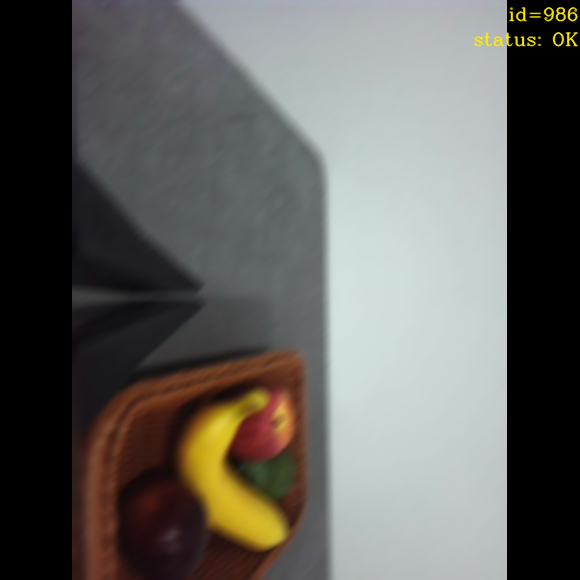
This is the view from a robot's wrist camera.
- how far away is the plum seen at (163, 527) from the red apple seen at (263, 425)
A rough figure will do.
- 115 millimetres
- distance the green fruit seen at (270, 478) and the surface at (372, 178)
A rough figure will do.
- 513 millimetres
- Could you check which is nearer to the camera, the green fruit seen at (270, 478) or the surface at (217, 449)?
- the surface at (217, 449)
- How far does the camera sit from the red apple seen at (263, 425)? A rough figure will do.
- 355 millimetres
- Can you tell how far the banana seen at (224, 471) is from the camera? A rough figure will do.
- 338 millimetres
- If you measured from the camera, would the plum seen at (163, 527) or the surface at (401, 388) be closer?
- the plum seen at (163, 527)
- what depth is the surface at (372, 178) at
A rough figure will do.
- 705 millimetres
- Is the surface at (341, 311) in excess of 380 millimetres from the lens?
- yes
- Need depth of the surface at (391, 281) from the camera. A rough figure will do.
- 693 millimetres
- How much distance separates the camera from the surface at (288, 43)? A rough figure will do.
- 768 millimetres
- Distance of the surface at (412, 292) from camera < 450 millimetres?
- no
